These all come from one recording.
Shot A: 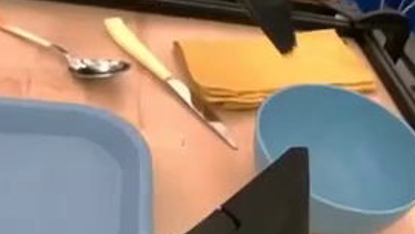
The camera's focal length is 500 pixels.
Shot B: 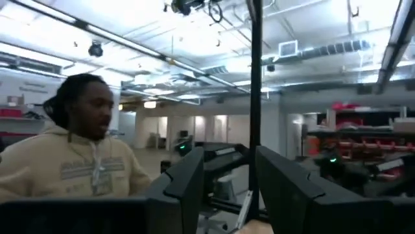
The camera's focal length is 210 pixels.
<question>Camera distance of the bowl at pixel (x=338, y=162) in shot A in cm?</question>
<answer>About 44.3 centimetres.</answer>
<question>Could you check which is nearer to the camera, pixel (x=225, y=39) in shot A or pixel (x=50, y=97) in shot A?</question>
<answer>Closer: pixel (x=50, y=97) in shot A</answer>
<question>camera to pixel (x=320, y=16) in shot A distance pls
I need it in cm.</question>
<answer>67.4 centimetres.</answer>
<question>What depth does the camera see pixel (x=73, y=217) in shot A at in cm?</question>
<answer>The camera is 38.9 centimetres from pixel (x=73, y=217) in shot A.</answer>
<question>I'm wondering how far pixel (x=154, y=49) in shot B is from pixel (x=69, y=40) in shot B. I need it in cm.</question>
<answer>134.4 centimetres</answer>
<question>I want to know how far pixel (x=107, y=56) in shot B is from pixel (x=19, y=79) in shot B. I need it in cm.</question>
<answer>149.9 centimetres or so.</answer>
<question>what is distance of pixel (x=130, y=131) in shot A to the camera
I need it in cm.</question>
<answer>The depth is 43.3 centimetres.</answer>
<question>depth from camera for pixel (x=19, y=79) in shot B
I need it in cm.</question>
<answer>About 361.2 centimetres from the camera.</answer>
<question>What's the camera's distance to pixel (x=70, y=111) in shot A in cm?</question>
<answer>Roughly 44.3 centimetres from the viewpoint.</answer>
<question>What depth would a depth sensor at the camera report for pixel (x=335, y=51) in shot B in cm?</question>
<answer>352.6 centimetres, roughly.</answer>
